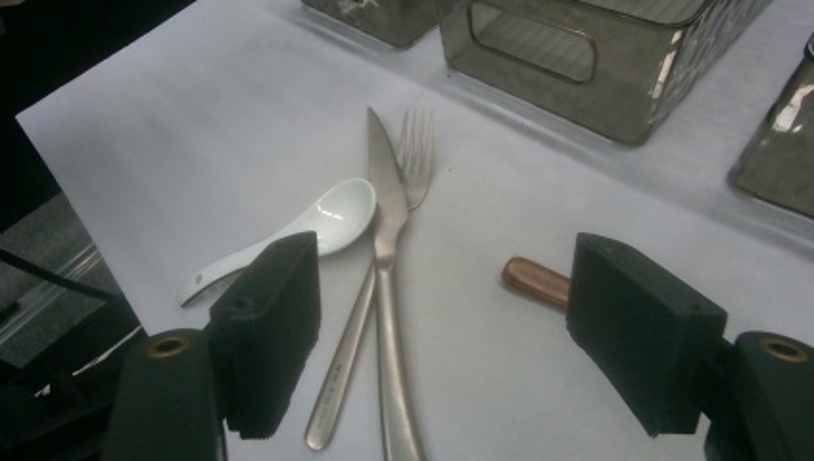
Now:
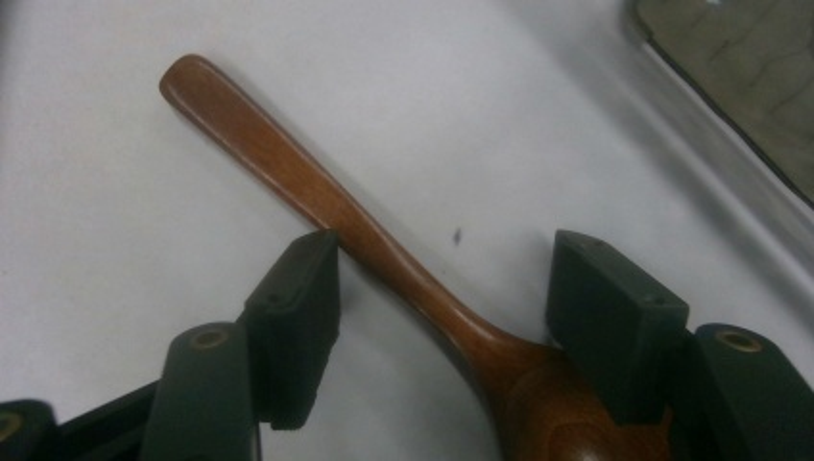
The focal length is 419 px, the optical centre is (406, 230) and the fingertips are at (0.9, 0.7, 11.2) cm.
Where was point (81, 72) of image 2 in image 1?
[448, 280]
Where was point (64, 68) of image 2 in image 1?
[438, 281]
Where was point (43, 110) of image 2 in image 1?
[431, 305]
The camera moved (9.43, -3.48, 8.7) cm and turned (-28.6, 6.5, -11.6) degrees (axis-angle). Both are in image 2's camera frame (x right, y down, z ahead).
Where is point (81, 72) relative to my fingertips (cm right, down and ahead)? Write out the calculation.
In image 1: (448, 280)
Lens distortion: small
Corrected for the turn = (448, 280) rotated by (28.6, -6.5, 11.6) degrees = (412, 67)
Shift in x = 412 - 81 = 331 px
Pixels from centre = 412 - 406 = 6 px
Depth = (focal length * move right - pixels from centre * move ahead) / shift = (419 * 9.43 - 6 * 8.7) / 331 = (3951.17 - 52.2) / 331 = 3898.97 / 331 = 11.8 cm
Right of the camera: about -9.3 cm
Down from the camera: about -4.5 cm
Offset = (right, down, depth) - fingertips = (-9.3, -4.5, 11.8) - (0.9, 0.7, 11.2) = (-10.2, -5.2, 0.6) cm
Would the fingertips close on that exact spot? no
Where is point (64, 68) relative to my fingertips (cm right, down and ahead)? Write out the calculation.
In image 1: (438, 281)
Lens distortion: small
Corrected for the turn = (438, 281) rotated by (28.6, -6.5, 11.6) degrees = (401, 66)
Shift in x = 401 - 64 = 337 px
Pixels from centre = 401 - 406 = -5 px
Depth = (focal length * move right - pixels from centre * move ahead) / shift = (419 * 9.43 - (-5) * 8.7) / 337 = (3951.17 - (-43.5)) / 337 = 3994.67 / 337 = 11.9 cm
Right of the camera = (x - centre x) * depth / focal length = (64 - 406) * 11.9 / 419 = -9.7 cm
Down from the camera = (y - centre y) * depth / focal length = (68 - 230) * 11.9 / 419 = -4.6 cm
Offset = (right, down, depth) - fingertips = (-9.7, -4.6, 11.9) - (0.9, 0.7, 11.2) = (-10.6, -5.3, 0.7) cm
Would the fingertips close on that exact spot? no
